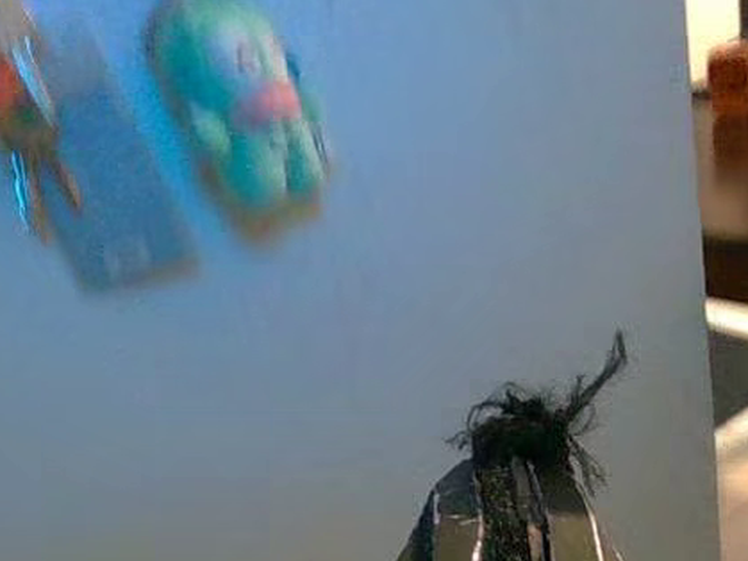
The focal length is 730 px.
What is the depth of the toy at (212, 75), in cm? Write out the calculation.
True size ≈ 5.5 cm
Edges: (167, 96), (279, 45)
Size in the image = √((279 - 167)² + (96 - 45)²) = 123 px
Depth = focal length × true size / size in the image = 730 × 5.5 / 123 = 32.6 cm
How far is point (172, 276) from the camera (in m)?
0.337
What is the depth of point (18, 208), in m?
0.303
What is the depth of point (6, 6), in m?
0.278
